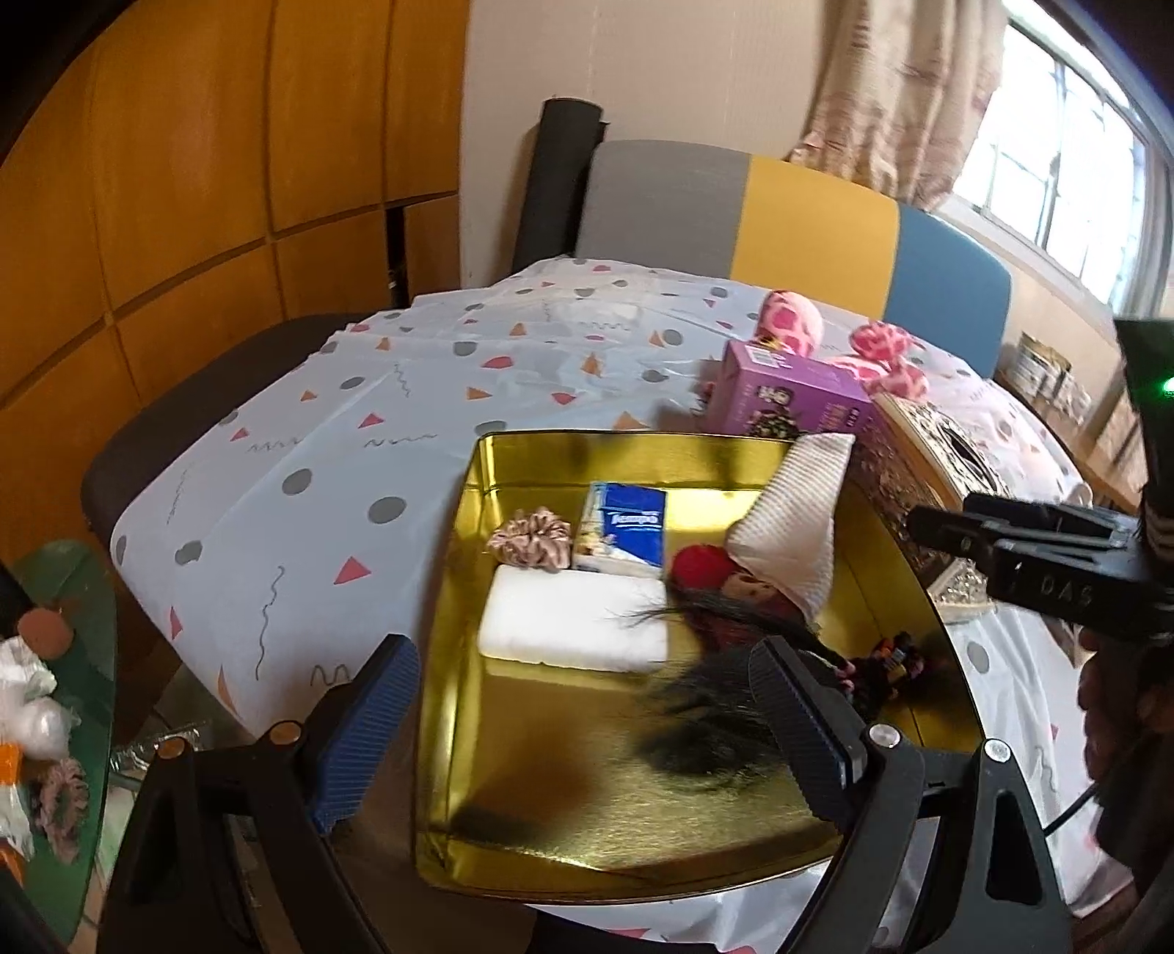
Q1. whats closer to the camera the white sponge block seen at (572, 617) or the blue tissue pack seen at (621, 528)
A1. The white sponge block

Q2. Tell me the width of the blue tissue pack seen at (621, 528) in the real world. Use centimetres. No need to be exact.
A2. ~5 cm

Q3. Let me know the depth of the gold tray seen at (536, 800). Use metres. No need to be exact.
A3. ~0.18 m

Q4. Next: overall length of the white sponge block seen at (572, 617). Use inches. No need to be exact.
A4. ~4 in

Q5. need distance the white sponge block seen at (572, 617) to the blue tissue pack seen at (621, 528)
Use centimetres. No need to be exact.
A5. ~7 cm

